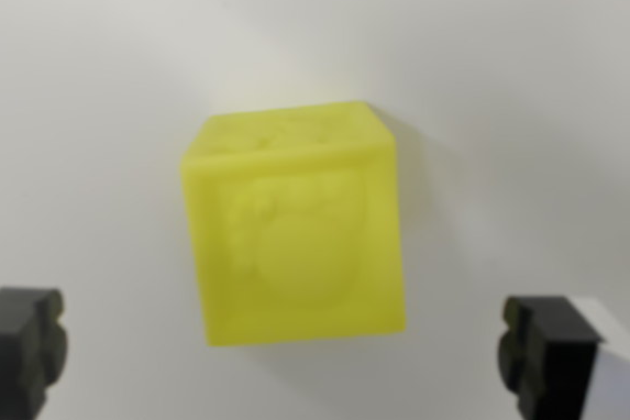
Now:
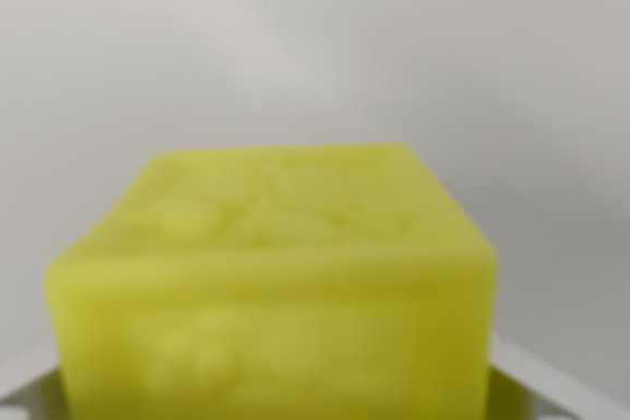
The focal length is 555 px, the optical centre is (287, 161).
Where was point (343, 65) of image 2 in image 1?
[359, 87]
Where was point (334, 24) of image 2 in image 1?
[347, 42]
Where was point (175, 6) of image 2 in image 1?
[163, 33]
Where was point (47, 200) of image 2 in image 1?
[36, 259]
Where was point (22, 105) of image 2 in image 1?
out of view
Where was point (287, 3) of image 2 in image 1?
[291, 22]
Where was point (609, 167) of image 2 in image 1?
out of view
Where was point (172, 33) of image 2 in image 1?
[162, 64]
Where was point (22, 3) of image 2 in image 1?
out of view
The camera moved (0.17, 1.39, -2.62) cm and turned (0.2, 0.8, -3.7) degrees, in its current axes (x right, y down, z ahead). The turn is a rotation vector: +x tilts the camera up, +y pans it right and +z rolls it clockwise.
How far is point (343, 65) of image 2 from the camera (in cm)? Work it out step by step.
In image 1: (359, 87)
Lens distortion: small
With the camera's turn undone = (359, 87) rotated by (-0.2, -0.8, 3.7) degrees = (356, 94)
Shift in y = 94 - 65 = 29 px
Pixels from centre = 94 - 161 = -67 px
Depth = (focal length * move down - pixels from centre * move ahead) / shift = (555 * 1.39 - (-67) * (-2.62)) / 29 = (771.45 - 175.54) / 29 = 595.91 / 29 = 20.5 cm
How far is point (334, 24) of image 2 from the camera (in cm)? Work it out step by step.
In image 1: (347, 42)
Lens distortion: small
With the camera's turn undone = (347, 42) rotated by (-0.2, -0.8, 3.7) degrees = (347, 48)
Shift in y = 48 - 24 = 24 px
Pixels from centre = 48 - 161 = -113 px
Depth = (focal length * move down - pixels from centre * move ahead) / shift = (555 * 1.39 - (-113) * (-2.62)) / 24 = (771.45 - 296.06) / 24 = 475.39 / 24 = 19.8 cm
